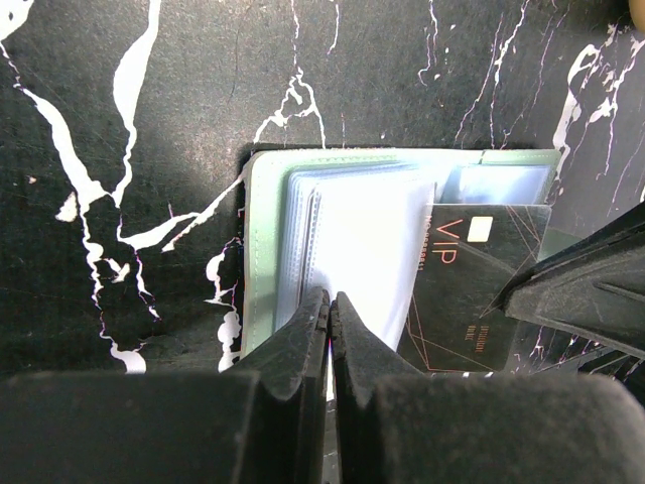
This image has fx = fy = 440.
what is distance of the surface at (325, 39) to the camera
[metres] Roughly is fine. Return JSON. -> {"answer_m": 0.13}
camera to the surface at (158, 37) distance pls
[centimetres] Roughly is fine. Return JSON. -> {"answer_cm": 11}
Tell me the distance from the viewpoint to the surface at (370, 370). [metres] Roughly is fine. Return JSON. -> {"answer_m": 0.08}
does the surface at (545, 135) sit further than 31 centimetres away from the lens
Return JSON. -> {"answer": false}
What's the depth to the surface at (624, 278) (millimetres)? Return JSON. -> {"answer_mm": 167}
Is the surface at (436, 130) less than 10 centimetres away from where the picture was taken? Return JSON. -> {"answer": false}
